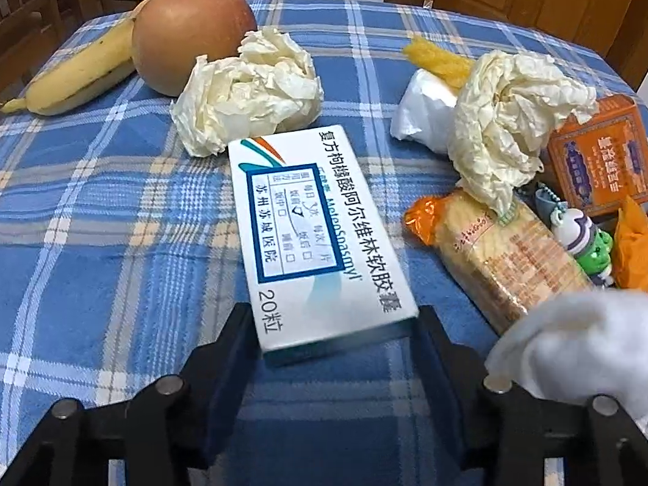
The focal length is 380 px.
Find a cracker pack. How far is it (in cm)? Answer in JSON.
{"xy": [514, 265], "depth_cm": 12.4}
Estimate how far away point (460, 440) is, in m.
0.062
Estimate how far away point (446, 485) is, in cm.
9.5
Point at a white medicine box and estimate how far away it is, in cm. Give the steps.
Position in the image: (319, 235)
Endpoints: (241, 250), (382, 221)
Span in pixels = √((382 - 241)² + (250 - 221)²) = 144 px
Actual span ≈ 4.8 cm
Distance = focal length × actual span / span in pixels = 380 × 4.8 / 144 = 12.7 cm
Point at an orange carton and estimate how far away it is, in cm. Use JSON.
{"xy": [603, 161], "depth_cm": 13.1}
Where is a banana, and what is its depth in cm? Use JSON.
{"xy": [81, 70], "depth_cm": 17.6}
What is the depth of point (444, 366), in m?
0.083
